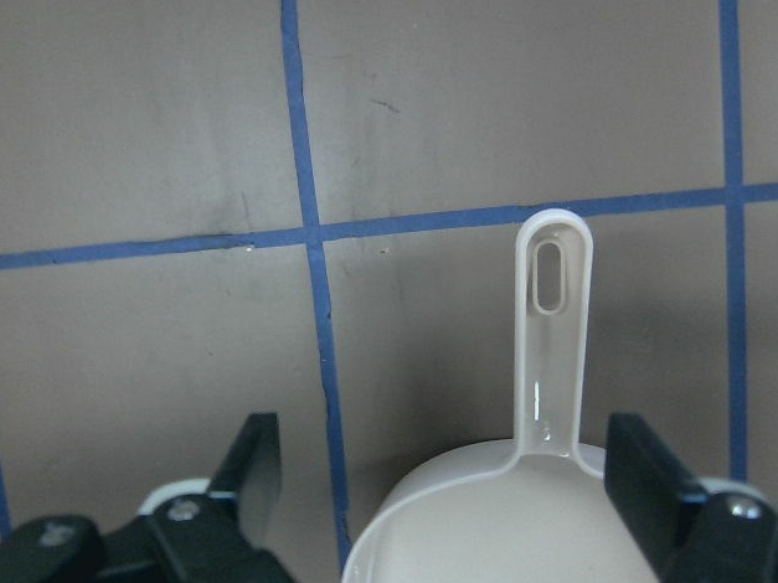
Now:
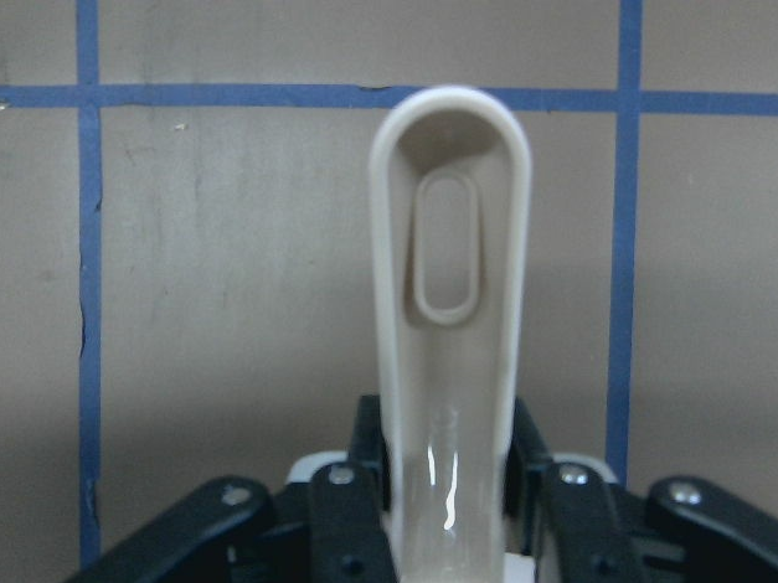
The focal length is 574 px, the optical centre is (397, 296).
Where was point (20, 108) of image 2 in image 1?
[263, 248]
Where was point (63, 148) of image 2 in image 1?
[298, 274]
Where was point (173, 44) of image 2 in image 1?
[371, 188]
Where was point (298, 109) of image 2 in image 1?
[471, 228]
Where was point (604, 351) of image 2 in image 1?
[729, 391]
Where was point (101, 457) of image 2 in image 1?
[353, 494]
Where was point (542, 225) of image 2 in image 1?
[672, 299]
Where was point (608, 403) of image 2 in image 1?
[734, 430]
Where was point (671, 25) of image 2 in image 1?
[766, 130]
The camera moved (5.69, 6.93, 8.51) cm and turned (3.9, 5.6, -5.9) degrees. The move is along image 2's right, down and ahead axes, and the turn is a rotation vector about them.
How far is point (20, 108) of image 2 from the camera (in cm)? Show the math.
Same point in image 1: (263, 248)
Lens distortion: small
Without the rotation = (263, 248) rotated by (-3.9, -5.6, 5.9) degrees = (207, 270)
Disparity in x = 207 - 20 = 187 px
Pixels from centre = 207 - 397 = -190 px
Depth = (focal length · move right - pixels from centre · move ahead) / disparity = (574 · 5.69 - (-190) · 8.51) / 187 = (3266.06 - (-1616.9)) / 187 = 4882.96 / 187 = 26.1 cm
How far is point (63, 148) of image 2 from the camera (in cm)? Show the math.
Same point in image 1: (298, 274)
Lens distortion: small
Without the rotation = (298, 274) rotated by (-3.9, -5.6, 5.9) degrees = (240, 300)
Disparity in x = 240 - 63 = 177 px
Pixels from centre = 240 - 397 = -157 px
Depth = (focal length · move right - pixels from centre · move ahead) / disparity = (574 · 5.69 - (-157) · 8.51) / 177 = (3266.06 - (-1336.07)) / 177 = 4602.13 / 177 = 26.0 cm
